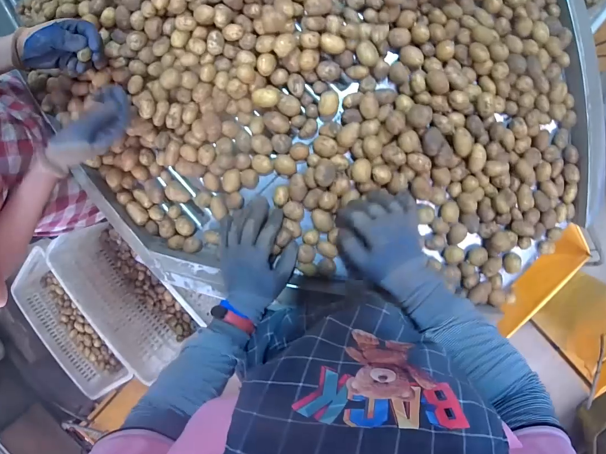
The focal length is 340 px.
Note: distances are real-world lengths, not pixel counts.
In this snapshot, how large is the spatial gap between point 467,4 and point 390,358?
507 mm

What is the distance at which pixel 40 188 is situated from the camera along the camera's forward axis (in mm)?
364

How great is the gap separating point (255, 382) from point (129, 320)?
96.1 cm

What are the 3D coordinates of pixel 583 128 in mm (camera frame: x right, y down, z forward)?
(496, -149, 430)

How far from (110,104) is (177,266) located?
27.6cm

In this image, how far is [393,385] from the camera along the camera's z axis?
26.6cm

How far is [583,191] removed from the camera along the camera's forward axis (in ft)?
1.535

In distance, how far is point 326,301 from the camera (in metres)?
0.485

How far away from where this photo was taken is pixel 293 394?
261mm

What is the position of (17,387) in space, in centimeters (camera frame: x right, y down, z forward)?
(-200.0, 127.5, 163.5)

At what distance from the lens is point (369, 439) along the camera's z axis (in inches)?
8.29

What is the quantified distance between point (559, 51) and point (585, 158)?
189 millimetres

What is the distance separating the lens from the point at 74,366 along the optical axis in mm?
1023

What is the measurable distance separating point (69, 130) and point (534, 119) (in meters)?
0.687

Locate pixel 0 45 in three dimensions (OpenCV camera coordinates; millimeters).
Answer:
(-438, -248, 296)

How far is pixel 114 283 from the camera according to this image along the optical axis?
1.093 m

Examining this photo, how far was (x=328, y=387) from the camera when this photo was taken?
26.7 cm

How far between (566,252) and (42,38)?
1.141 m
